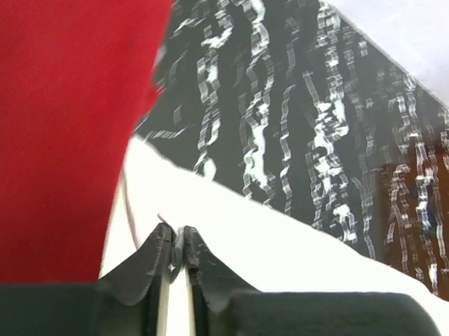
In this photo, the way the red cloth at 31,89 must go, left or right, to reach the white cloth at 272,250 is right.
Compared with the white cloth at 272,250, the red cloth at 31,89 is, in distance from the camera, closer.
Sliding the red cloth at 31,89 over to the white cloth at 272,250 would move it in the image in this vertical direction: down.
